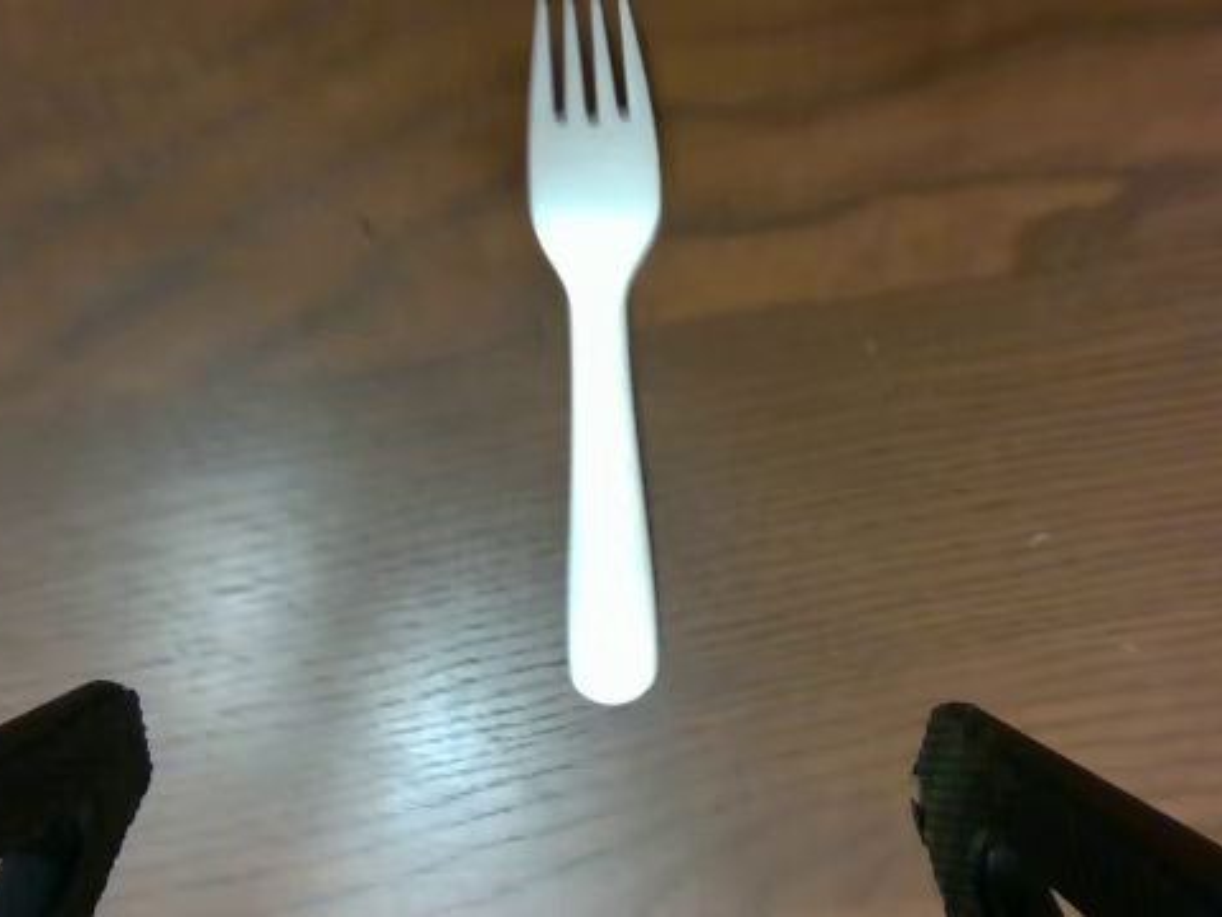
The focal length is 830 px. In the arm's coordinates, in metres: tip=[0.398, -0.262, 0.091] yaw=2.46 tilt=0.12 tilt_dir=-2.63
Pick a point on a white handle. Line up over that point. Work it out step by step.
White handle: pixel (609, 584)
Spot straight below the gripper: (506, 468)
Error right in the picture ≈ 0.025 m
Error up in the picture ≈ -0.029 m
Picture right, in the arm's axes = (cos(yaw), sin(yaw)) = (cos(2.46), sin(2.46)) = (-0.777, 0.630)
Picture up, in the arm's axes = (-sin(yaw), cos(yaw)) = (-0.630, -0.777)
Move = error right × picture right + error up × picture up = 0.025 × (-0.777, 0.630) + (-0.029) × (-0.630, -0.777) = (-0.001, 0.038) m
Target = tip + move = (0.398, -0.262) + (-0.001, 0.038) = (0.397, -0.224) m
Length of the move = √((-0.001)² + 0.038²) = 0.038 m
Already lined up (within 0.02 m)? 0.038 ≥ 0.02, so no
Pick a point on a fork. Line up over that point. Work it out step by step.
Fork: pixel (591, 149)
Spot straight below the gripper: (506, 468)
Error right in the picture ≈ 0.017 m
Error up in the picture ≈ 0.070 m
Picture right, in the arm's axes = (cos(yaw), sin(yaw)) = (cos(2.46), sin(2.46)) = (-0.777, 0.630)
Picture up, in the arm's axes = (-sin(yaw), cos(yaw)) = (-0.630, -0.777)
Move = error right × picture right + error up × picture up = 0.017 × (-0.777, 0.630) + 0.070 × (-0.630, -0.777) = (-0.057, -0.044) m
Target = tip + move = (0.398, -0.262) + (-0.057, -0.044) = (0.341, -0.306) m
Length of the move = √((-0.057)² + (-0.044)²) = 0.072 m
Already lined up (within 0.02 m)? 0.072 ≥ 0.02, so no
